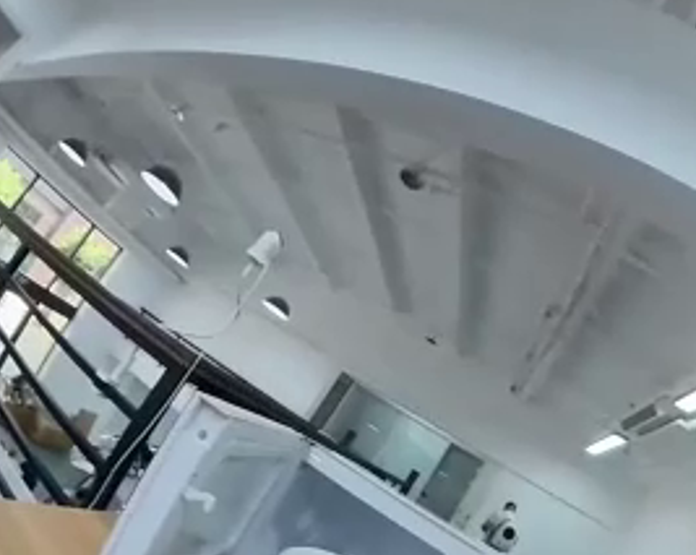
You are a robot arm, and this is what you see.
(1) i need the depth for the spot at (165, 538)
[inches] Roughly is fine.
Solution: Maybe 11 in.
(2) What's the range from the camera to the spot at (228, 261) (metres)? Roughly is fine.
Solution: Roughly 6.97 m from the viewpoint.
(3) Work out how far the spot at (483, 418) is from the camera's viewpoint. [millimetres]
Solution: Its depth is about 5415 mm.
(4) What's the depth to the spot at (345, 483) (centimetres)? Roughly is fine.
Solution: About 55 cm from the camera.
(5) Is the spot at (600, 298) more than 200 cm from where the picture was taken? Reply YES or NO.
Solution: YES
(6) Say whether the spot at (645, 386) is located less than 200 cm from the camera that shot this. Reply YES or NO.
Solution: NO
